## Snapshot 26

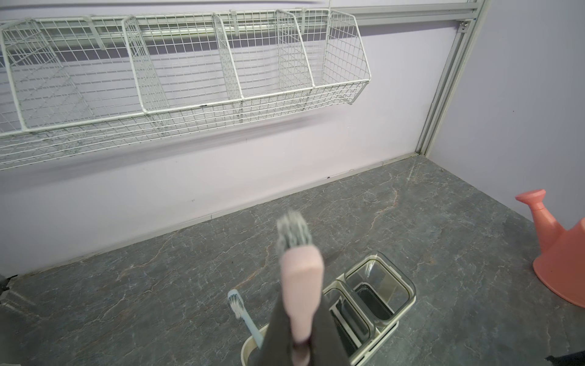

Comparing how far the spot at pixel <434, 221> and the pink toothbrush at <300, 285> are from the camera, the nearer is the pink toothbrush at <300, 285>.
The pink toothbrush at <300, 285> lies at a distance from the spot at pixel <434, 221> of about 55.2 centimetres.
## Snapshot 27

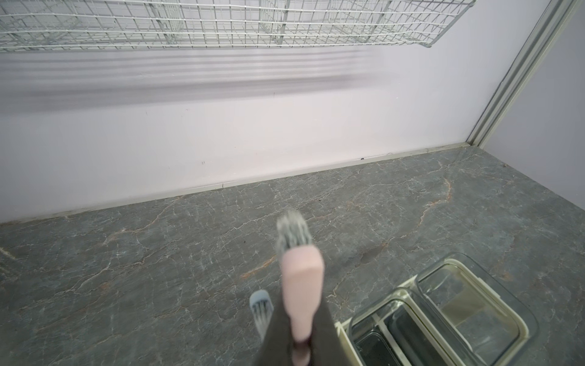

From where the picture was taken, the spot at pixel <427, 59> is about 44.6 centimetres away.
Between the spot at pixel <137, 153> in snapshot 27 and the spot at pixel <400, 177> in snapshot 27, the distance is 54.8 centimetres.
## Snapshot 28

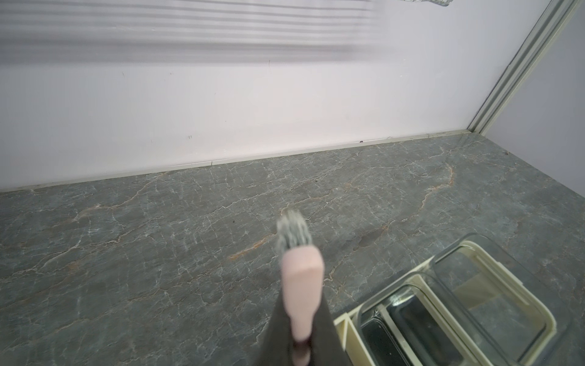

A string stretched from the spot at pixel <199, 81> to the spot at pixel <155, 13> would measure 9.1 centimetres.
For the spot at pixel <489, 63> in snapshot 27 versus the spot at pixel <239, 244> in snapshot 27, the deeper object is the spot at pixel <489, 63> in snapshot 27.
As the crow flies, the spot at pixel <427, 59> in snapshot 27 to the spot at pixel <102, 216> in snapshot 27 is 70.8 centimetres.
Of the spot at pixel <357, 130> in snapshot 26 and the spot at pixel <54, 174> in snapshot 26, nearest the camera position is the spot at pixel <54, 174> in snapshot 26.
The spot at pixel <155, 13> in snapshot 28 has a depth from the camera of 27.8 centimetres.
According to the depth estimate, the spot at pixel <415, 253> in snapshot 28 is 29.9 centimetres from the camera.
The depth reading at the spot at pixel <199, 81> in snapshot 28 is 34.2 centimetres.
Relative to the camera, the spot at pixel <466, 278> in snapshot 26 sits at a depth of 39.5 centimetres.
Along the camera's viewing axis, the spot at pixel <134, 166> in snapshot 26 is 42.8 centimetres out.
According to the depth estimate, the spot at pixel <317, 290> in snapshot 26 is 7.1 centimetres from the camera.
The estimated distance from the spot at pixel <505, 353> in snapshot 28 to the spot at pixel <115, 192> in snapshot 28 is 48.3 centimetres.
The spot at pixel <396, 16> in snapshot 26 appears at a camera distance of 44.7 centimetres.
